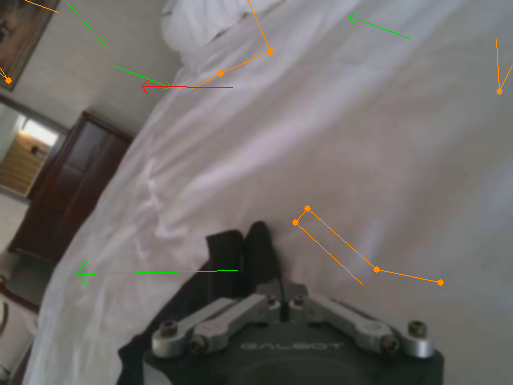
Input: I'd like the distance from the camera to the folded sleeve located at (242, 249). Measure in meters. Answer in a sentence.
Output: Along the camera's viewing axis, the folded sleeve located at (242, 249) is 0.31 meters out.
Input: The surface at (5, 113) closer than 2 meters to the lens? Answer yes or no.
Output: no
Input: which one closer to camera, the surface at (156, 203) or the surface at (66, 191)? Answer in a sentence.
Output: Depth-wise, of the surface at (156, 203) and the surface at (66, 191), the nearer is the surface at (156, 203).
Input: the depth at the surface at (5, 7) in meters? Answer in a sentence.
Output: The camera is separated from the surface at (5, 7) by 2.70 meters.
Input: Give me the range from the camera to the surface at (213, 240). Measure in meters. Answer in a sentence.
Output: The distance between the lens and the surface at (213, 240) is 0.32 meters.
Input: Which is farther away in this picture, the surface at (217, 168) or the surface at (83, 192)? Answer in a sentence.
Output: Of the surface at (217, 168) and the surface at (83, 192), the camera is farther from the surface at (83, 192).
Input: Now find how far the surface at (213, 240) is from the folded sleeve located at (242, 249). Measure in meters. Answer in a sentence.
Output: As the crow flies, the folded sleeve located at (242, 249) to the surface at (213, 240) is 0.03 meters.
